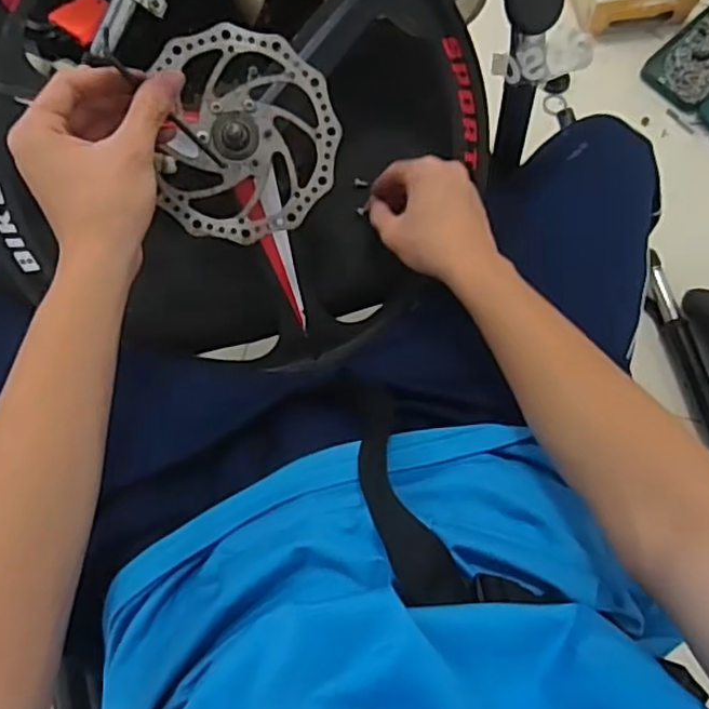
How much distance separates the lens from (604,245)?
1.943 feet

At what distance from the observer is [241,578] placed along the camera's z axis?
1.243ft

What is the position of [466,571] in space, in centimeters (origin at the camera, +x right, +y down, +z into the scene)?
(6.1, 11.7, 36.8)

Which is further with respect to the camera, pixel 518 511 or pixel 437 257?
pixel 437 257

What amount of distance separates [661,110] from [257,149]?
3.092 ft

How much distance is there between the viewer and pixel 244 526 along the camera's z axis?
1.399ft

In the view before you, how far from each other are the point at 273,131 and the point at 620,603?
39.8 cm

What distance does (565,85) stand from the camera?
1193 millimetres

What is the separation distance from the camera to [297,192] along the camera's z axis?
52.1 cm

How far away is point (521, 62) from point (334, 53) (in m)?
0.151

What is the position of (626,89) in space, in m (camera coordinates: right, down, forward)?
(0.484, -0.470, 1.190)

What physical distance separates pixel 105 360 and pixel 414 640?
8.72 inches

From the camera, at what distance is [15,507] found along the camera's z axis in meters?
0.330

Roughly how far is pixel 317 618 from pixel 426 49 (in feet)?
1.498

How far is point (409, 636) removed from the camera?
298 mm

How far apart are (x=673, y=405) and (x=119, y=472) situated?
0.898 m

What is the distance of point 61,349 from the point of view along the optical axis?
14.44 inches

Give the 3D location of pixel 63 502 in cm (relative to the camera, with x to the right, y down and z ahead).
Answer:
(-14.7, 7.4, 34.6)

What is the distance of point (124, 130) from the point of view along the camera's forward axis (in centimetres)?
39.6
